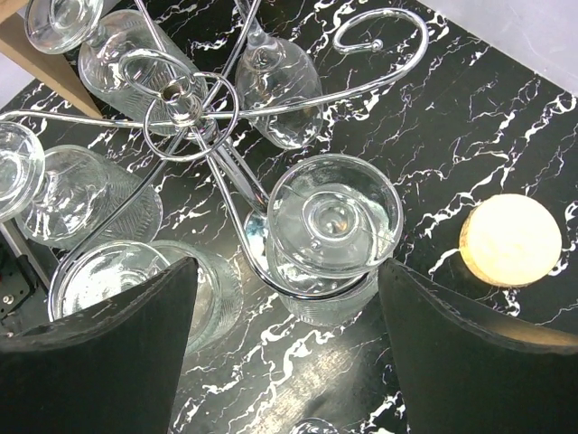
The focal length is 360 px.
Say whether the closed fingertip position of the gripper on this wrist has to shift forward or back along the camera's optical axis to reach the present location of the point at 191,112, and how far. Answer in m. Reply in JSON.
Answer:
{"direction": "forward", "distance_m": 0.038}

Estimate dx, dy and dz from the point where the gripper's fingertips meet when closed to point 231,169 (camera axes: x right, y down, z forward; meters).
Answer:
(-0.037, -0.052, 0.075)

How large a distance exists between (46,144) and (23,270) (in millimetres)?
228

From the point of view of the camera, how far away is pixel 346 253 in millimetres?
147

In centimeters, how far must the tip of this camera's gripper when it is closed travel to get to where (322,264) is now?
1.5

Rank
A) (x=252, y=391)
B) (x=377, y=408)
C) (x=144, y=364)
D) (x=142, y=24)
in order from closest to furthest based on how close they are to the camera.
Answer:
(x=144, y=364) → (x=142, y=24) → (x=377, y=408) → (x=252, y=391)

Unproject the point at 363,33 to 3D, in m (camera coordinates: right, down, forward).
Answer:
(0.114, -0.300, 0.564)

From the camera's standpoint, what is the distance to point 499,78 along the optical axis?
19.79 inches

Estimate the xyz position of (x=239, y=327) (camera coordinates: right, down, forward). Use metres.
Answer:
(-0.072, 0.146, 0.482)

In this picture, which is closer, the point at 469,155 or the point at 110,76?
the point at 110,76

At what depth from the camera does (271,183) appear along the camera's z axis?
528 mm

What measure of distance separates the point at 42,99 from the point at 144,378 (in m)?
0.76

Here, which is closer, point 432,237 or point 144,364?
point 144,364

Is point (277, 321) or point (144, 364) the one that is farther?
point (277, 321)

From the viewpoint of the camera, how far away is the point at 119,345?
0.264 ft

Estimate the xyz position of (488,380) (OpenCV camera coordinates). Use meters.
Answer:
(0.037, 0.030, 0.067)

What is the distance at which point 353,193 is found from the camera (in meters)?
0.15

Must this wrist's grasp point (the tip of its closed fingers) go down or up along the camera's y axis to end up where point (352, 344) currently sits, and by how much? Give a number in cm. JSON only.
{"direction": "down", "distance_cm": 13.9}

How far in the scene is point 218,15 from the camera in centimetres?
63.1

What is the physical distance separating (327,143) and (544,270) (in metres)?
0.32

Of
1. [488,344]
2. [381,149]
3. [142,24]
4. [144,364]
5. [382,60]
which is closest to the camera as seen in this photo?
[488,344]

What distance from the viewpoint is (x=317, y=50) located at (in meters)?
0.57

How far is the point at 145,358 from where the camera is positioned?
0.10 metres

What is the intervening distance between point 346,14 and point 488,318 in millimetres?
617

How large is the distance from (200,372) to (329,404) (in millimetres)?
175

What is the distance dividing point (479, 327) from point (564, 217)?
475mm

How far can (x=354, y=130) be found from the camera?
1.721 feet
